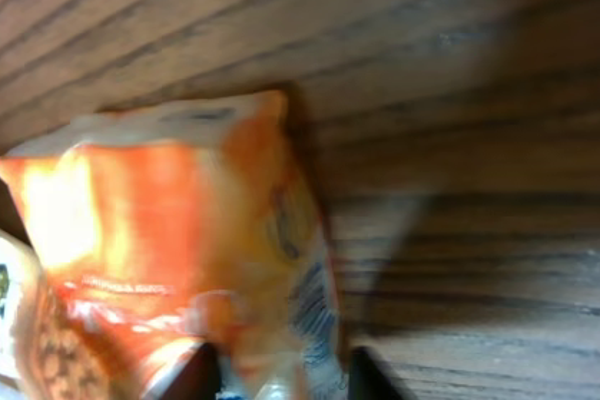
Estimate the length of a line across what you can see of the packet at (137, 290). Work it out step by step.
Physical size ≈ 6.2 cm
Opposite edges: (33, 304), (330, 265)
Size in pixels = sqrt((330 - 33)^2 + (304 - 265)^2) = 300 px
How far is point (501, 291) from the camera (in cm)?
8.5
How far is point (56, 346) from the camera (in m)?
0.095
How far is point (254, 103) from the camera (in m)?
0.081
